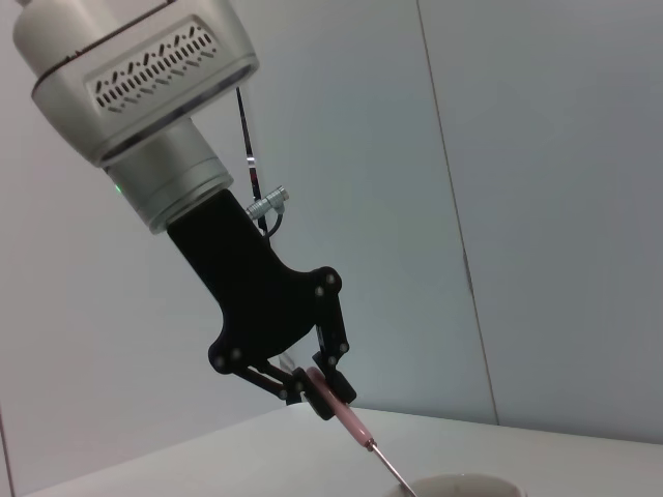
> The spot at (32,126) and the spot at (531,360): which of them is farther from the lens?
the spot at (32,126)
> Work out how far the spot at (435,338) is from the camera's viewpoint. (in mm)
793 millimetres
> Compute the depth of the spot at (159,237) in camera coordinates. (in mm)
922 millimetres
